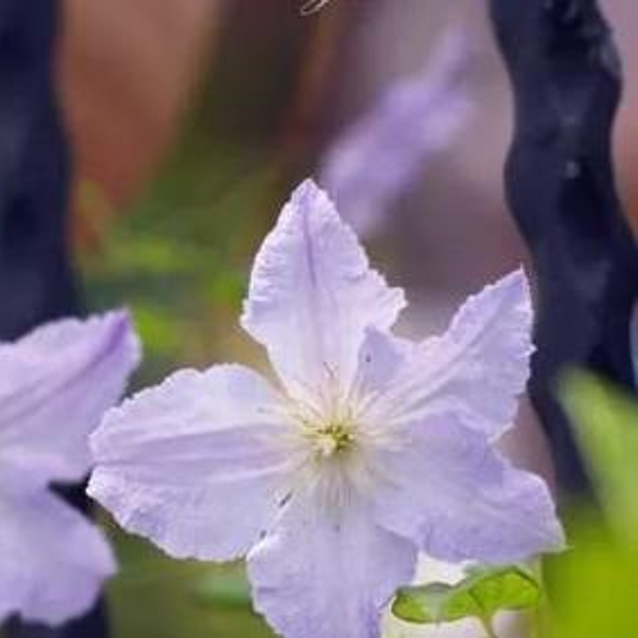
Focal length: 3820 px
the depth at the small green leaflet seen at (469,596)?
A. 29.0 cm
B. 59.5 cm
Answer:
B
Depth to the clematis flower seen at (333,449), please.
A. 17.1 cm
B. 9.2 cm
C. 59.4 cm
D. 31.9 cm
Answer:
C
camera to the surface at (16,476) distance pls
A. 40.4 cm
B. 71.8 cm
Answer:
B
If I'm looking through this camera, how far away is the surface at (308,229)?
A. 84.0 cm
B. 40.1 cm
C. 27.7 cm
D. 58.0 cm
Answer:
D
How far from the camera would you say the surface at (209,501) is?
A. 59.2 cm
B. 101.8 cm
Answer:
A
